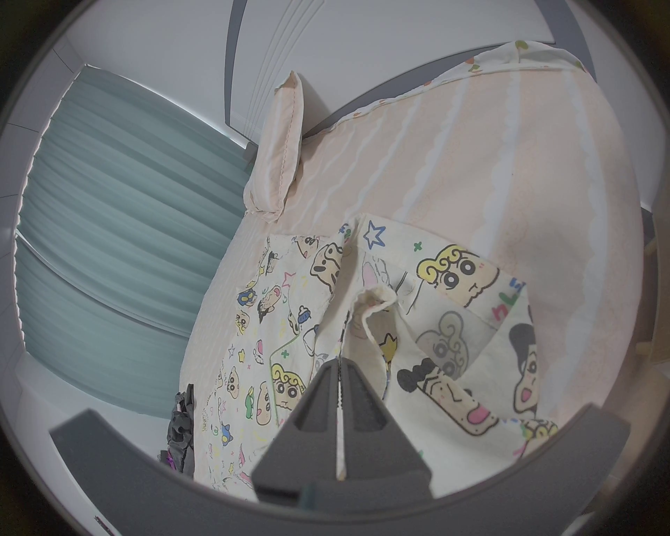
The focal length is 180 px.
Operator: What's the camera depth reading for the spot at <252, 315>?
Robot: Approximately 28.5 centimeters.
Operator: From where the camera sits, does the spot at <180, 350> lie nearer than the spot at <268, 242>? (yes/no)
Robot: no
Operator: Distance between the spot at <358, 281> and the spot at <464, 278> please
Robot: 9.5 centimeters or so.
